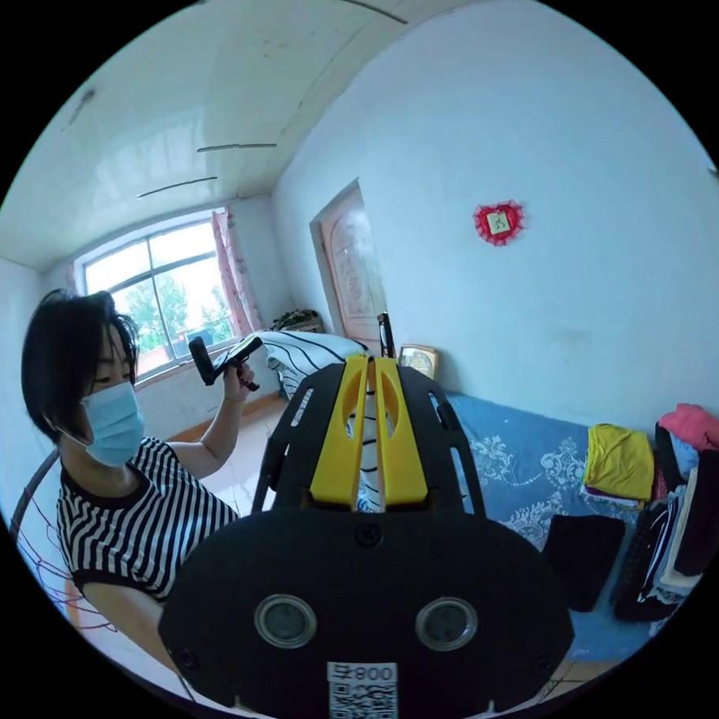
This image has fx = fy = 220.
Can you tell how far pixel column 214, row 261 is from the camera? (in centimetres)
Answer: 298.9 cm
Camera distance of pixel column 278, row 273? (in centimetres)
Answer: 340.7 cm
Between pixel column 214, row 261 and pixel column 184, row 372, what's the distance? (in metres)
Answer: 1.801 m
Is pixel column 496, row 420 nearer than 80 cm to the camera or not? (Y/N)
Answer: N
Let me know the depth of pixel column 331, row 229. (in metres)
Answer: 2.331 m
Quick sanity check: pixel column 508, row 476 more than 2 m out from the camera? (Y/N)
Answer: N
